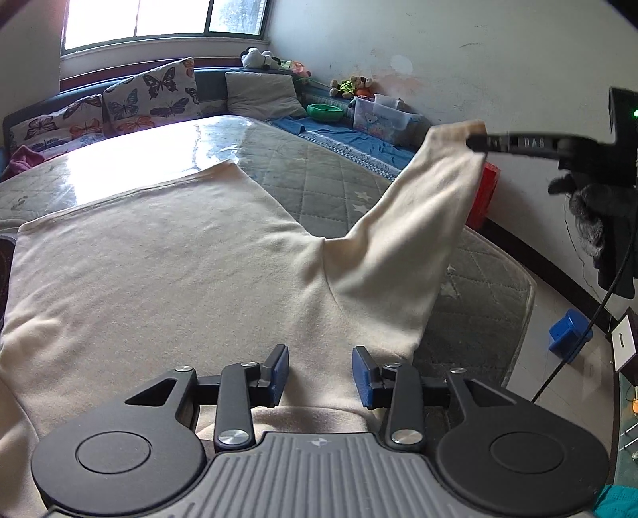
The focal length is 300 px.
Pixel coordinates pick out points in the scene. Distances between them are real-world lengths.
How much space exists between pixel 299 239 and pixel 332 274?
4.9 centimetres

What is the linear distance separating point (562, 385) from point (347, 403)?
174.0 centimetres

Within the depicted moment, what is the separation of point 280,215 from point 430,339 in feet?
0.592

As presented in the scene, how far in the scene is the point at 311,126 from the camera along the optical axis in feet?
5.816

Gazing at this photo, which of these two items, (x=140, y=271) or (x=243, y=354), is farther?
(x=140, y=271)

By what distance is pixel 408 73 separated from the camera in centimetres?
169.5

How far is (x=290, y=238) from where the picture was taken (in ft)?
0.842

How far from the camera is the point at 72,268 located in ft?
0.596

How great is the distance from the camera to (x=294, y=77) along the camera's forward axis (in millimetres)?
2016

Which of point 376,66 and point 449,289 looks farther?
point 376,66

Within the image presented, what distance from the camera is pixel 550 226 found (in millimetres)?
1533

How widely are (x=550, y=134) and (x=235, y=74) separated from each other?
216.8 centimetres

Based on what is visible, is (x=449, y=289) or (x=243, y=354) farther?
(x=449, y=289)

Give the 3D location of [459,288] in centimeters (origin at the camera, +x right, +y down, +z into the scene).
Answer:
(13.5, 0.8, 26.7)

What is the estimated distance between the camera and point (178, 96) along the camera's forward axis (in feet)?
4.643

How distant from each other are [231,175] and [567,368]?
6.366 ft

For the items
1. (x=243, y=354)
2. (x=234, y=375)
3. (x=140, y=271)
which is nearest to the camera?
(x=234, y=375)

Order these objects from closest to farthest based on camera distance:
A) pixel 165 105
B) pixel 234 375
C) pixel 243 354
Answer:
pixel 234 375 → pixel 243 354 → pixel 165 105

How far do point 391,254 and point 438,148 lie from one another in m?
0.121

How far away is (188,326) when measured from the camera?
0.568 ft

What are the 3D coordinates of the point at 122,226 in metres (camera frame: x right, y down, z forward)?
(-0.189, -0.052, 0.233)

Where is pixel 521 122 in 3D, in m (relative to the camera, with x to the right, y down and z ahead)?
(1.276, -1.008, 1.365)

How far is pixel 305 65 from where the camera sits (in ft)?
7.184
